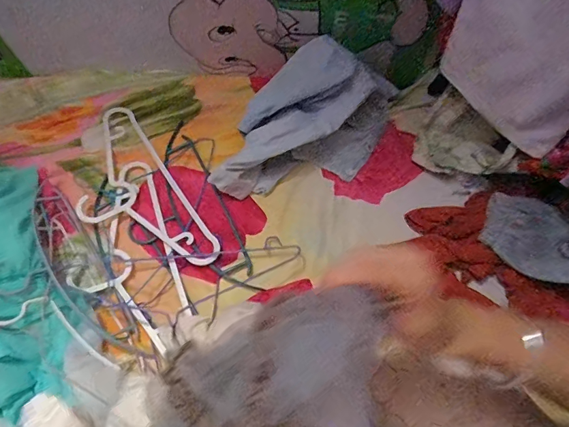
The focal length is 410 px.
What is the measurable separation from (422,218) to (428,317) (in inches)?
17.32

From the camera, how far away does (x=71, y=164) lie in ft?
2.434

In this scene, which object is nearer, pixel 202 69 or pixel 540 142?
pixel 540 142

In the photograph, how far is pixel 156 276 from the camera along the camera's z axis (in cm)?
66.8

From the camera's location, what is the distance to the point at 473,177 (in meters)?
0.710

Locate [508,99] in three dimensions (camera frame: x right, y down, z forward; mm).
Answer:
(328, -168, 623)

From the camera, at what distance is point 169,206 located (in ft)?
2.332

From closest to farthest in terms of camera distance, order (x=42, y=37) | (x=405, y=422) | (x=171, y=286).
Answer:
(x=405, y=422), (x=171, y=286), (x=42, y=37)

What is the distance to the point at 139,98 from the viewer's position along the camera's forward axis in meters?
0.787

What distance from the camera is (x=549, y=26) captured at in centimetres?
49.9

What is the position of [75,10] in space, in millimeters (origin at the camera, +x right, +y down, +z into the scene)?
(-377, -366, 715)

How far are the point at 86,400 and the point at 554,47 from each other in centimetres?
73.5

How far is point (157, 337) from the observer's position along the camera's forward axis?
1.985 feet

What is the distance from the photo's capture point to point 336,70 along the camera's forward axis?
28.32 inches

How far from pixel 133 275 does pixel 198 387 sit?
38.9cm

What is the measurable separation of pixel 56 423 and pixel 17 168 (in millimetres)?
511

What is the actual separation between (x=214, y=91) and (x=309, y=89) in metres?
0.216

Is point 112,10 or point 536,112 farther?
point 112,10

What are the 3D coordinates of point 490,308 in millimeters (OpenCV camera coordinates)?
(323, 150, 665)

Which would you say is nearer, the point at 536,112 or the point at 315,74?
the point at 536,112

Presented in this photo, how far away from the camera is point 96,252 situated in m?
0.672

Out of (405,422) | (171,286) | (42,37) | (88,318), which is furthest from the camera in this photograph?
(42,37)

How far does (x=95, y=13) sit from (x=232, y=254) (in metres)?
0.502
